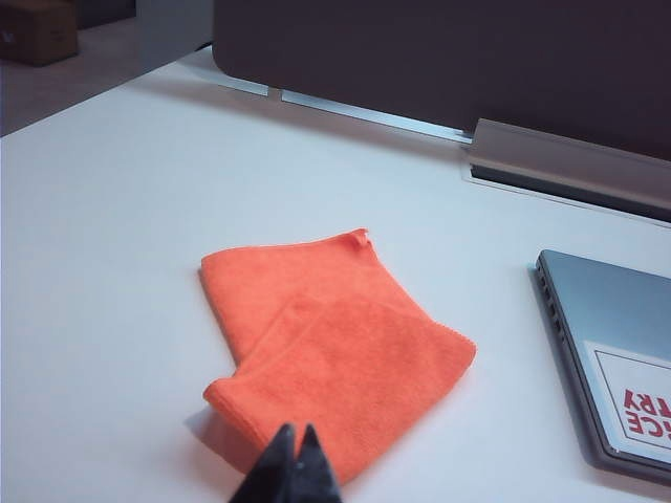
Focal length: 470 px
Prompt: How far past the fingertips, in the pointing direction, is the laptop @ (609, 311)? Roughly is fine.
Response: approx. 26 centimetres

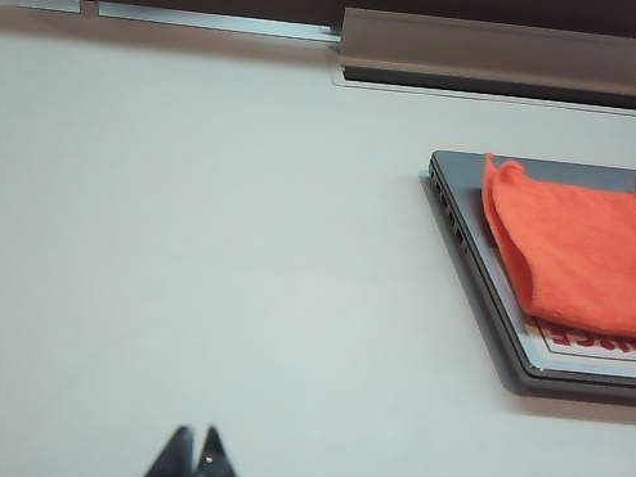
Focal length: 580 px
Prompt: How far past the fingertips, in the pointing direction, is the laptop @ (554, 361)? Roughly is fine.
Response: approx. 15 centimetres

